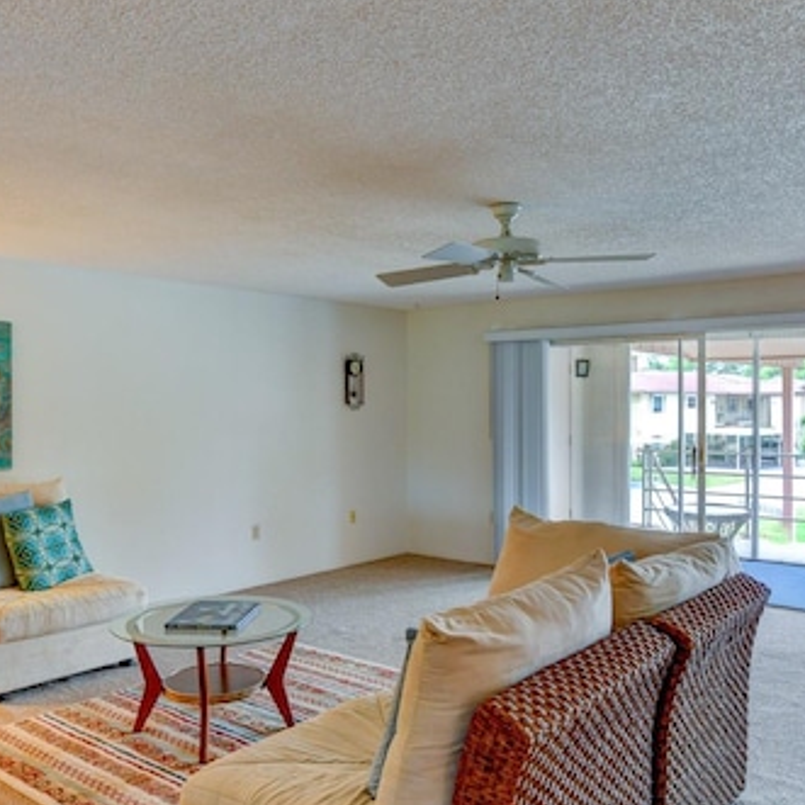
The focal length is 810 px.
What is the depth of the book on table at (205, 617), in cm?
346.9
